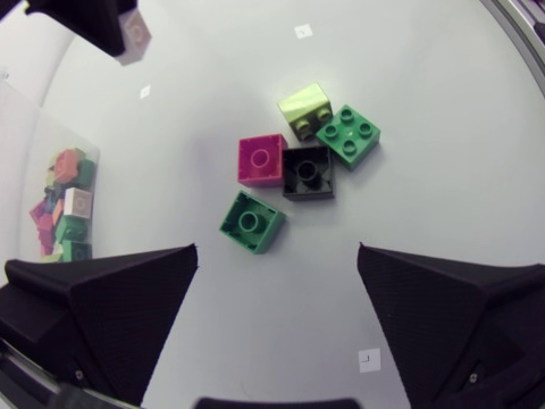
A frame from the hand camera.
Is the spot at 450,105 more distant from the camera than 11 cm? Yes
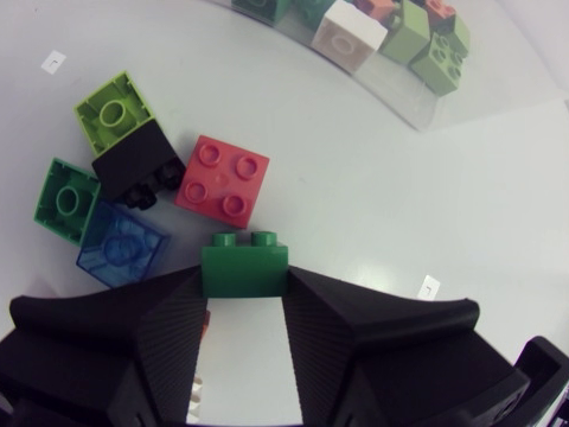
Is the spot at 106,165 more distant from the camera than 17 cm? No
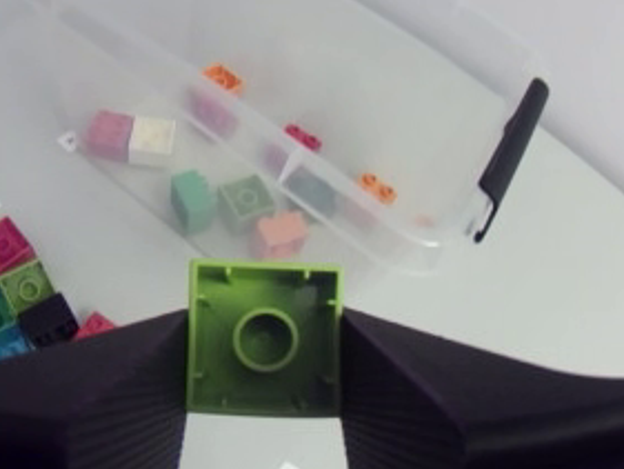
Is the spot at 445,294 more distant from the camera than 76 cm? No
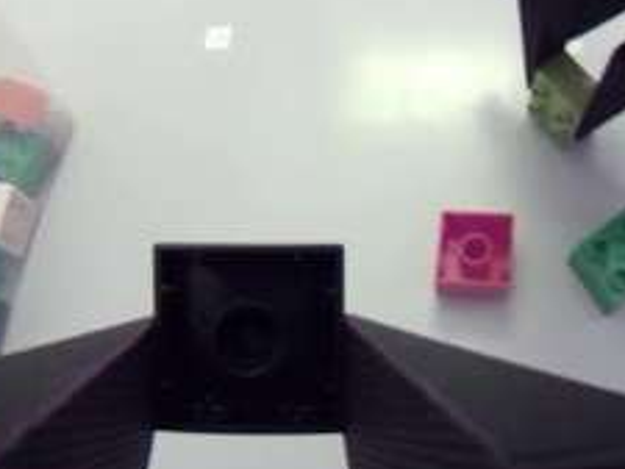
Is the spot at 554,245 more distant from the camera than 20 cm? Yes
